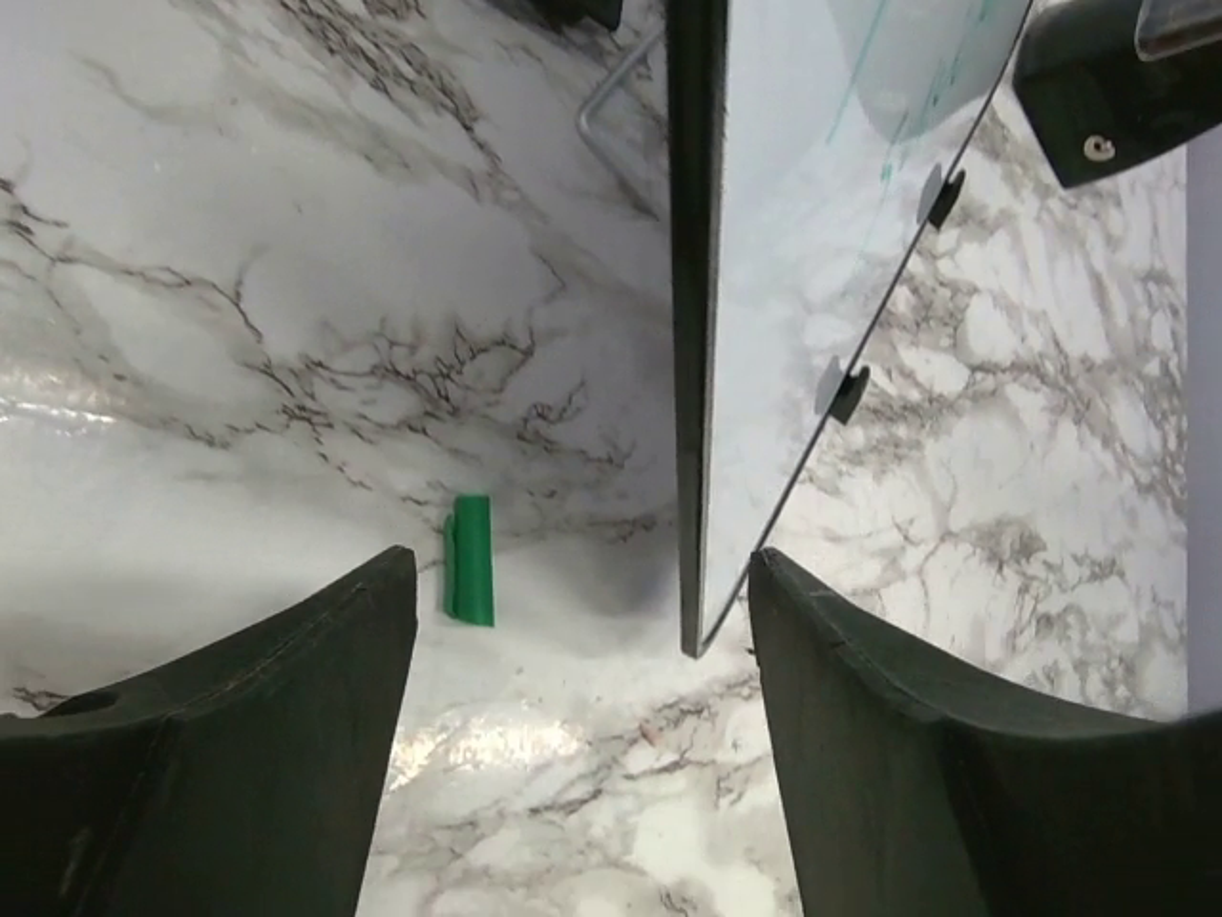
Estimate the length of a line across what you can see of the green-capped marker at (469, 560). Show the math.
Real size ≈ 4.0 cm
Edges: (469, 495), (469, 623)
Size in the image = 623 - 495 = 128 px
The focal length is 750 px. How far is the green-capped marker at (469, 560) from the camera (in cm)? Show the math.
Distance = focal length × real size / size in the image = 750 × 4.0 / 128 = 23.4 cm
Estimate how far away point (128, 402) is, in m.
0.189
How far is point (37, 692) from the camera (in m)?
0.175
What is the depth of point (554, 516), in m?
0.265
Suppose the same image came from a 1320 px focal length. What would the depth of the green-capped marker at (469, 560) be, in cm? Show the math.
Distance = focal length × real size / size in the image = 1320 × 4.0 / 128 = 41.2 cm
